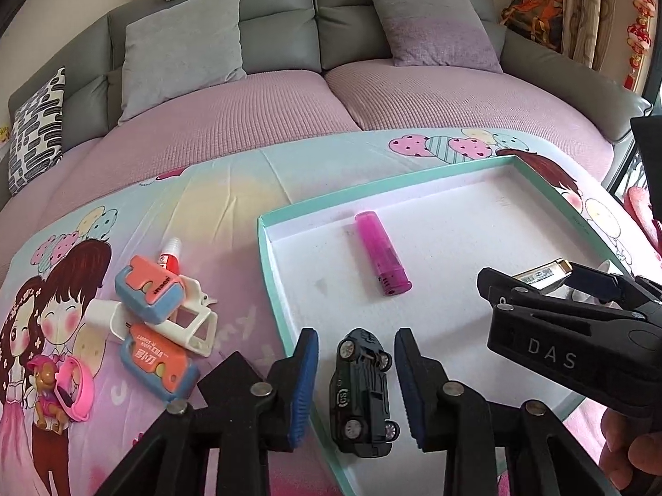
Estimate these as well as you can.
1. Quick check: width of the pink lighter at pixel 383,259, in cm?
2.1 cm.
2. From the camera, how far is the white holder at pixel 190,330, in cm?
16.0 cm.
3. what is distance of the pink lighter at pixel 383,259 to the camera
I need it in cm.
21.0 cm.
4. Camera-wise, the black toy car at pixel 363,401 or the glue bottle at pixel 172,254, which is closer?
The black toy car.
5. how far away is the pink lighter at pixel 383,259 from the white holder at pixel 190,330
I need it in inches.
5.8 in.
